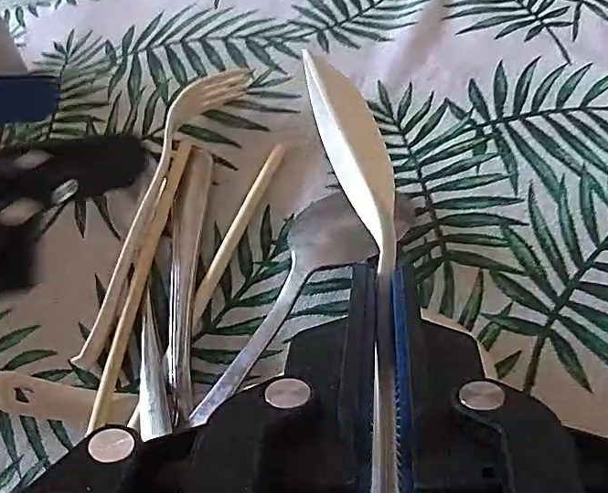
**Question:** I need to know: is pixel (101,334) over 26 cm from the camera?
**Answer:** No.

